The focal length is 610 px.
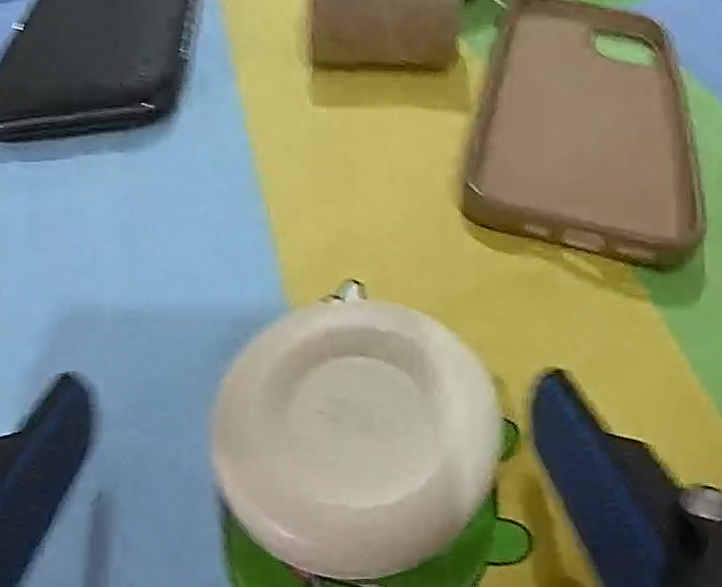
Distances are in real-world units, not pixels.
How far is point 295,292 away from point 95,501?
0.239 feet

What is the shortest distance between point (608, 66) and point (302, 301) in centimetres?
16.4

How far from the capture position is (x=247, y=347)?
0.419ft

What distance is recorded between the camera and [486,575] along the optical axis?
115 millimetres

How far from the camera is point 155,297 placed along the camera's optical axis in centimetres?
15.4

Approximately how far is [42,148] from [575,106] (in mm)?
192

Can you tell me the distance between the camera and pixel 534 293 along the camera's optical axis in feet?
0.52

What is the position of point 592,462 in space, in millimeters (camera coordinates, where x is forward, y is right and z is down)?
(88, 36, 27)

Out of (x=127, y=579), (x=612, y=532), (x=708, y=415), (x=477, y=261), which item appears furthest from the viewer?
(x=477, y=261)

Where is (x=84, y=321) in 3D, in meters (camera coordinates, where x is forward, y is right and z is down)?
(0.149, -0.072, 0.009)

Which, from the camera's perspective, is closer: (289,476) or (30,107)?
(289,476)

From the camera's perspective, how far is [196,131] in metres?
0.20

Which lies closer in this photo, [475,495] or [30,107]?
[475,495]

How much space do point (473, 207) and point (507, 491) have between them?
0.261 ft

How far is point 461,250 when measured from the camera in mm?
166

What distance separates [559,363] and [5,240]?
0.16 meters

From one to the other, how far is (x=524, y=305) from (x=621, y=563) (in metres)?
0.09

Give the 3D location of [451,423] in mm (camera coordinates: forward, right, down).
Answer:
(118, 18, 26)

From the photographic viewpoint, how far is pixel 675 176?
179 mm

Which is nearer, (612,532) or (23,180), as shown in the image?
(612,532)

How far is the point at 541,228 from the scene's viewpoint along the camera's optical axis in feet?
0.54

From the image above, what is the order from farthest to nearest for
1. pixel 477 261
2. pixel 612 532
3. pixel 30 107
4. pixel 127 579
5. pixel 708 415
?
1. pixel 30 107
2. pixel 477 261
3. pixel 708 415
4. pixel 127 579
5. pixel 612 532

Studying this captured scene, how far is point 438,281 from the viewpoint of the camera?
0.524ft
